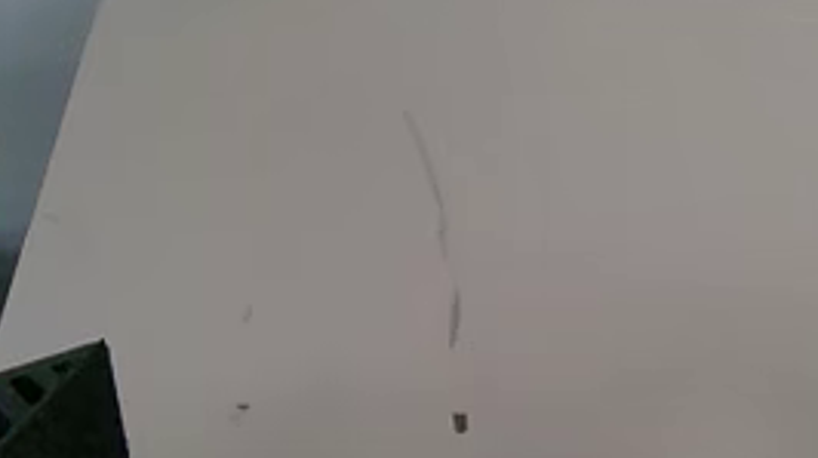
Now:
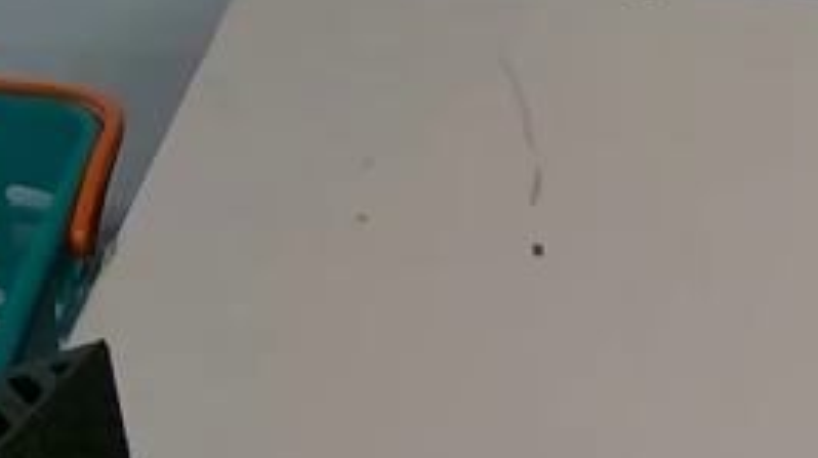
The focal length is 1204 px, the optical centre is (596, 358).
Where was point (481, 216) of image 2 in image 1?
[390, 368]
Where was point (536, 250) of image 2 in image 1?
[459, 419]
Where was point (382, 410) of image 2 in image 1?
out of view
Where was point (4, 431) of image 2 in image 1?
on the gripper
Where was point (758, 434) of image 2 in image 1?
out of view
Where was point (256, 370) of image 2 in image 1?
out of view
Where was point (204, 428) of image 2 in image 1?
out of view
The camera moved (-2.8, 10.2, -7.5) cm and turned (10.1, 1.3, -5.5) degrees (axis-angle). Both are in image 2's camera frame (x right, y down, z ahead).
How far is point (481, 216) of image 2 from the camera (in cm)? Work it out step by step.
Match in image 1: (390, 368)
Lens distortion: small
Corrected for the turn = (390, 368) rotated by (-10.1, -1.3, 5.5) degrees = (348, 561)
Disparity in y = 561 - 216 = 345 px
Pixels from centre = 561 - 358 = 203 px
Depth = (focal length · move down - pixels from centre · move ahead) / disparity = (1204 · 10.2 - 203 · (-7.5)) / 345 = (12280.8 - (-1522.5)) / 345 = 13803.3 / 345 = 40.0 cm
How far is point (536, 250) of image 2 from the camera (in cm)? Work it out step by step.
Match in image 1: (459, 419)
Lens distortion: small
Corrected for the turn = (459, 419) rotated by (-10.1, -1.3, 5.5) degrees = (412, 621)
Disparity in y = 621 - 250 = 371 px
Pixels from centre = 621 - 358 = 263 px
Depth = (focal length · move down - pixels from centre · move ahead) / disparity = (1204 · 10.2 - 263 · (-7.5)) / 371 = (12280.8 - (-1972.5)) / 371 = 14253.3 / 371 = 38.4 cm
